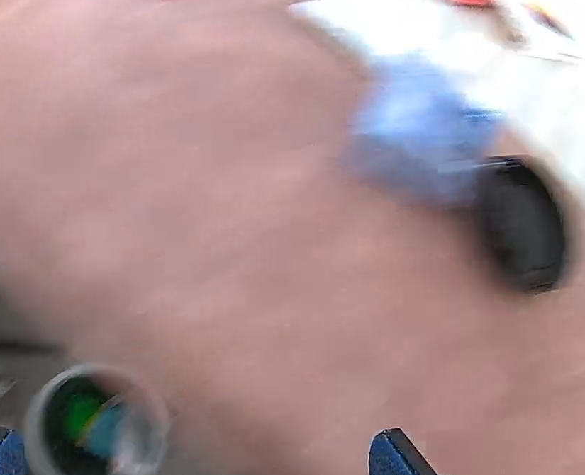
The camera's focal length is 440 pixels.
- So how far away from us is point x=333, y=388 in this picture? (in meters)
- roughly 0.233 meters
- Need the farther of point x=242, y=25 and point x=369, y=383 from the camera.
- point x=242, y=25
- How far off is point x=520, y=196 from whoever took this picture? (in meters)
- roughly 0.268 meters
- Checking: how far is point x=532, y=318 from my camera right now? (in meters)
- roughly 0.253 meters
- i need the depth for point x=74, y=46
(in meters)
- roughly 0.289 meters
